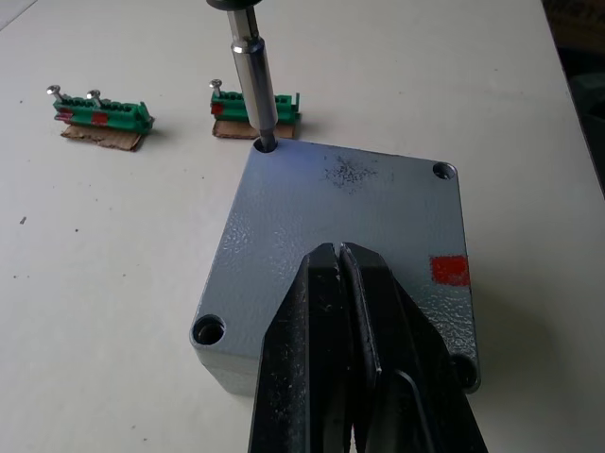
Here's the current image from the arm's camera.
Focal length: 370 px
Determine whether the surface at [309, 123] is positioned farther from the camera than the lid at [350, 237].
Yes.
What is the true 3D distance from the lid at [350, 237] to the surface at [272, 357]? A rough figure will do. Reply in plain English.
I get 6 cm.
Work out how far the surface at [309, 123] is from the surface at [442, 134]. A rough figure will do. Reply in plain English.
Just about 8 cm.
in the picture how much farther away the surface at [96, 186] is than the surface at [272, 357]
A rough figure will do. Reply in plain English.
It's 12 cm deeper.
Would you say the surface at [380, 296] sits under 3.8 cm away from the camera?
No.
